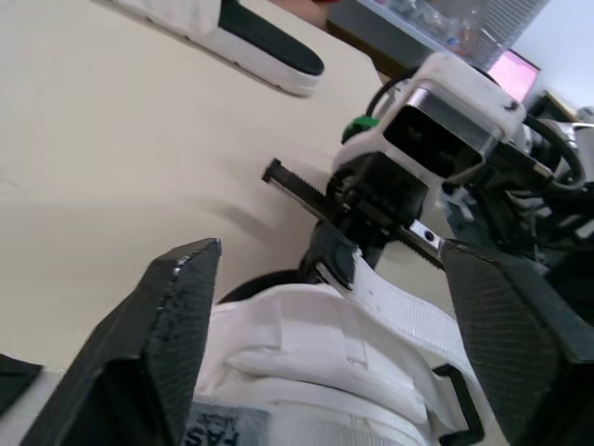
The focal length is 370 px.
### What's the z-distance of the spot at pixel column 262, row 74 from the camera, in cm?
That's 35.1 cm.

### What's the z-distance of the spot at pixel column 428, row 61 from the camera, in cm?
About 15.1 cm.

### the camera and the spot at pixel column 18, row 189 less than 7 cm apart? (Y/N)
N

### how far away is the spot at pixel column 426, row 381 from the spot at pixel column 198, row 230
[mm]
approx 131 mm

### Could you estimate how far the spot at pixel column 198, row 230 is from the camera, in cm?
19.6 cm or so.

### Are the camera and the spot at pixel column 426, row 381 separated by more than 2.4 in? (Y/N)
Y

